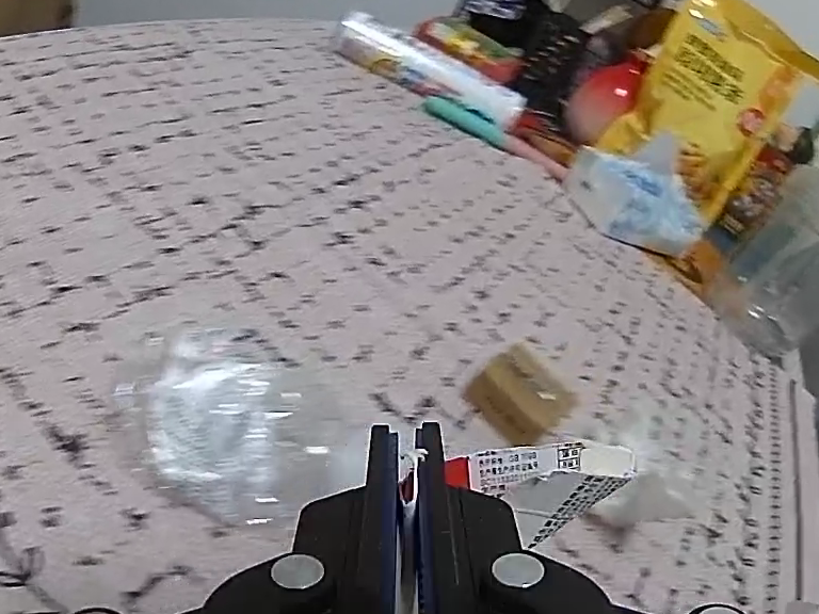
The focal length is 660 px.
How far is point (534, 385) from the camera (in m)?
0.32
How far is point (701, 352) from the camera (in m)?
0.51
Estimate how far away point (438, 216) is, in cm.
46.7
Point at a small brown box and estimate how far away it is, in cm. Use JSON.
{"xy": [514, 392], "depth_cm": 30.9}
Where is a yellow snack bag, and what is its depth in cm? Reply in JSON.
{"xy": [727, 75], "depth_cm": 68.6}
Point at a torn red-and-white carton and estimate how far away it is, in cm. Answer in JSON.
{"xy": [549, 483], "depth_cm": 14.2}
